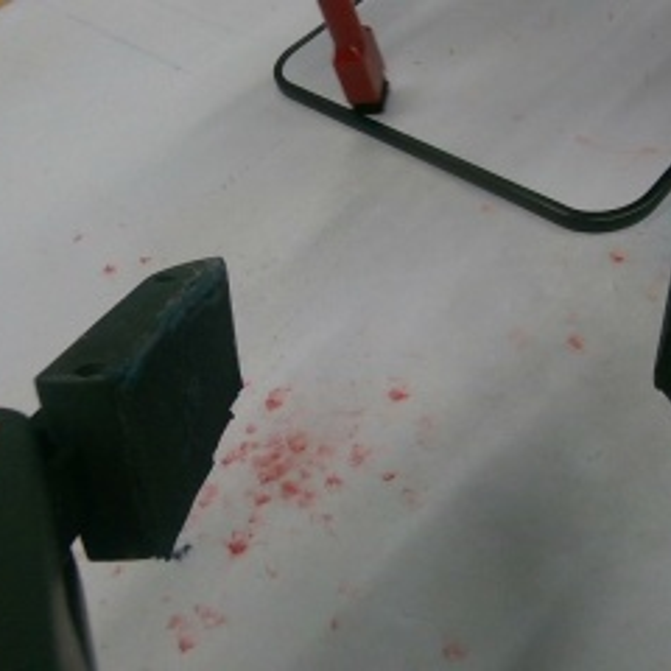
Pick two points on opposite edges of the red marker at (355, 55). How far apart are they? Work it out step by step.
Actual size ~ 1.5 cm
Edge pixels: (332, 61), (376, 50)
Apparent size = sqrt((376 - 332)**2 + (61 - 50)**2) = 45 px
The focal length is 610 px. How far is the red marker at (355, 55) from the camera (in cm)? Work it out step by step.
Distance = focal length * actual size / apparent size = 610 * 1.5 / 45 = 20.3 cm
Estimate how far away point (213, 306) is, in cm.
10.1
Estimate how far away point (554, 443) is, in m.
0.14
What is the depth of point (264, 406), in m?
0.16
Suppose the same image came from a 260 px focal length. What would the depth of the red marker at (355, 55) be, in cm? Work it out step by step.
Distance = focal length * actual size / apparent size = 260 * 1.5 / 45 = 8.7 cm
